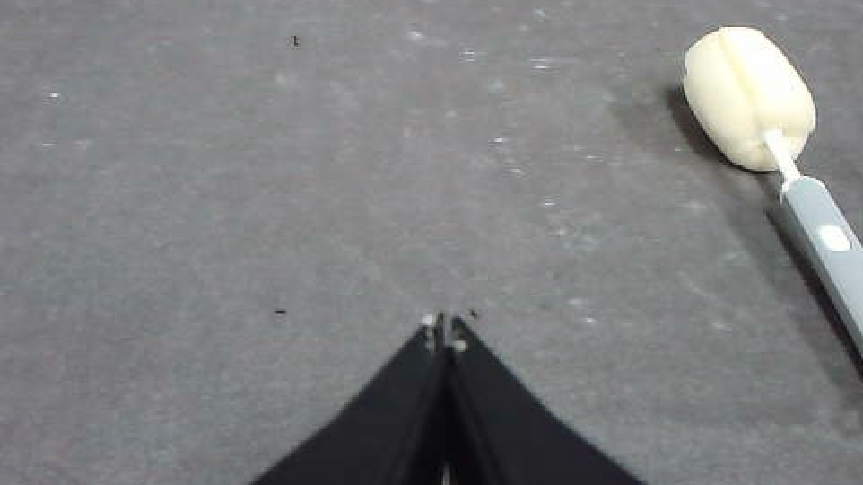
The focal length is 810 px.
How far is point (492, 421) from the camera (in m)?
0.095
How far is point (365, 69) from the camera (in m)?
0.482
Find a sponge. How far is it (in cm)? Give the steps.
Position in the image: (743, 88)
Endpoints: (706, 129), (792, 64)
Span in the image = sqrt((792 - 706)**2 + (129 - 64)**2) = 108 px
Actual span ~ 5.2 cm
Distance from the camera = focal length * actual span / span in the image = 810 * 5.2 / 108 = 39.0 cm
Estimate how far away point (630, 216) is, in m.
0.376
